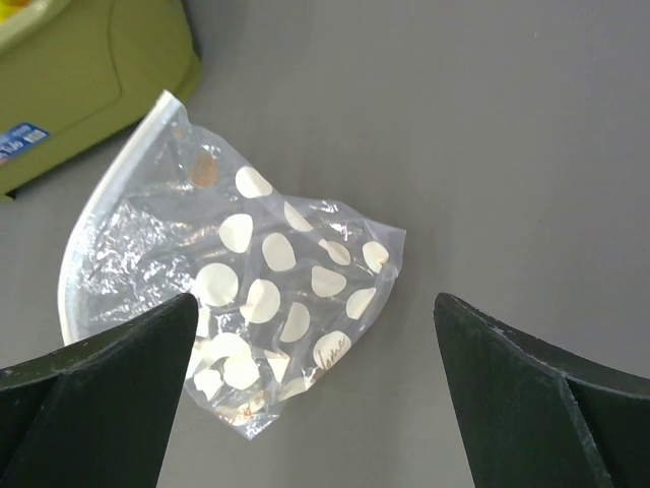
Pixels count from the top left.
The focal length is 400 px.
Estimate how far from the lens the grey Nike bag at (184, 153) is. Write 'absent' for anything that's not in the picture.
absent

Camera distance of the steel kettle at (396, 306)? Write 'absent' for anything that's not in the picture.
absent

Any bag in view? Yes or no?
yes

